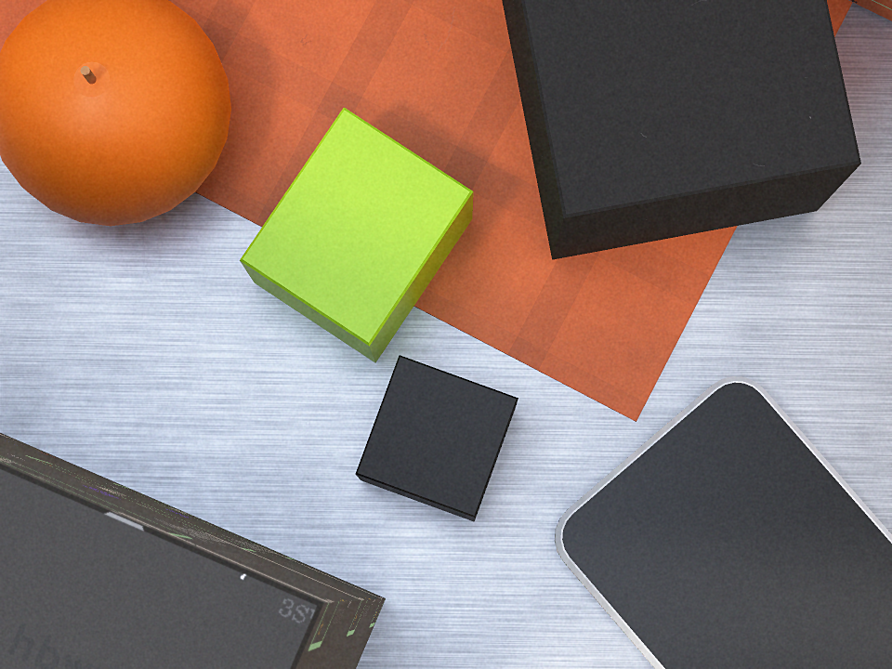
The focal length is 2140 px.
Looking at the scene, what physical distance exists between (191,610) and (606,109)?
26.4 centimetres

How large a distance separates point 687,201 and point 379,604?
0.139 m

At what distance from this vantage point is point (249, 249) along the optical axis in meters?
0.590

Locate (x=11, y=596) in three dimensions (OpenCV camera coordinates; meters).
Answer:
(-0.069, 0.041, 0.338)

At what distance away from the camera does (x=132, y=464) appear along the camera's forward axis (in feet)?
2.068

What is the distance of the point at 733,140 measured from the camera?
56.5 centimetres

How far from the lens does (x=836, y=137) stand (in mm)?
565

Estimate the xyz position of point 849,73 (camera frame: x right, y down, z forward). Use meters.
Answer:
(0.121, -0.078, 0.643)

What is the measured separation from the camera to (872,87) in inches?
25.29

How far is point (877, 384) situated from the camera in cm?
63.2

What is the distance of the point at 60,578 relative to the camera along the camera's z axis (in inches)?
13.34

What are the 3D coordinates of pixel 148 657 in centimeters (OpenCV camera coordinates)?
(-4.7, 5.1, 33.7)

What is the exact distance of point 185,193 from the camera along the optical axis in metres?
0.605

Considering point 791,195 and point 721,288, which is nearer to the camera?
point 791,195

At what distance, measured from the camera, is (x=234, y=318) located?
0.635 metres

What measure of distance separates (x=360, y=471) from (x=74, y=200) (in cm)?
10.9

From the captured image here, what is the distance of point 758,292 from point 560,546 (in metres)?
0.096

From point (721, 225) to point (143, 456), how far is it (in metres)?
0.183

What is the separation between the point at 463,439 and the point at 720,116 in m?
0.114
